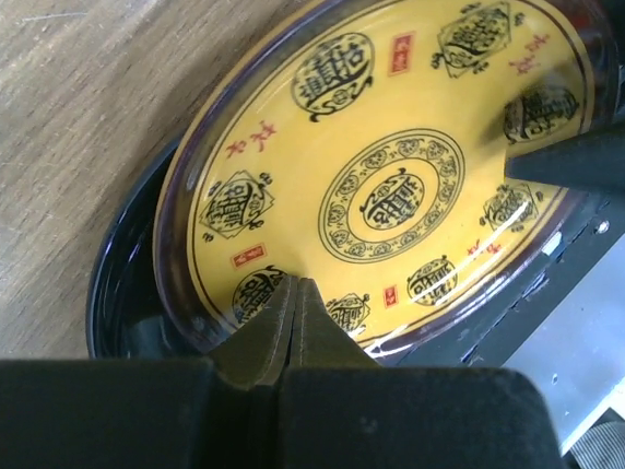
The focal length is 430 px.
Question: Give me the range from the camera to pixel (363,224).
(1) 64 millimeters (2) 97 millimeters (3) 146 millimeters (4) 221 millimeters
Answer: (3)

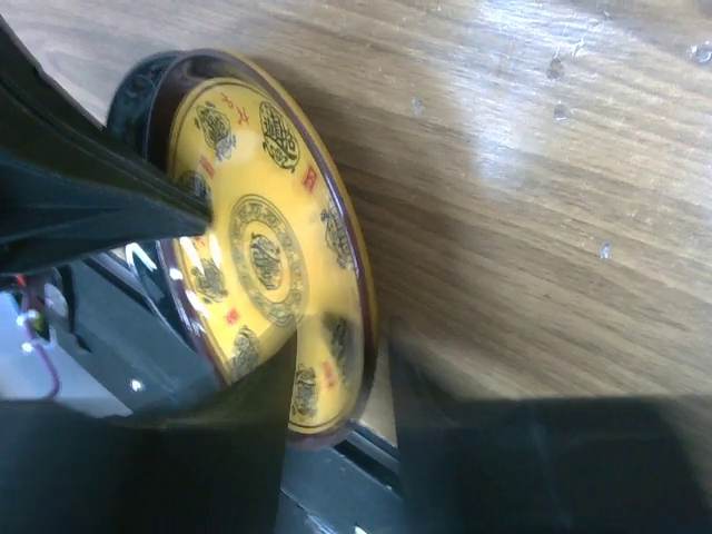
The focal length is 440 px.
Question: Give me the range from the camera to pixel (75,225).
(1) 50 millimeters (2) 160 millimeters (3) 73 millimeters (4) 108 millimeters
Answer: (2)

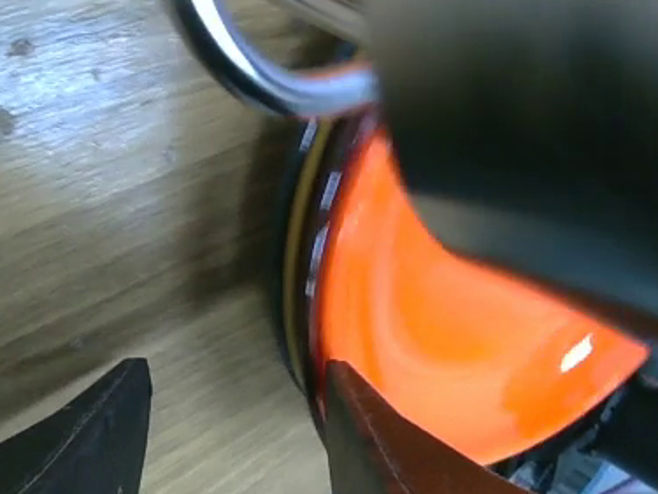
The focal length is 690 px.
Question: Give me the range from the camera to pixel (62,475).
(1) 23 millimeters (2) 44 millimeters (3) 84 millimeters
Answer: (3)

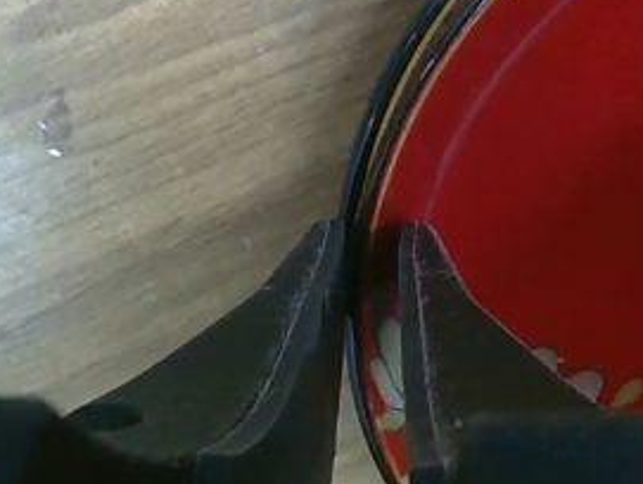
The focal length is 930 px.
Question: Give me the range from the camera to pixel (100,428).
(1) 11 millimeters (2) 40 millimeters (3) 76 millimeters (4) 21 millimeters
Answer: (3)

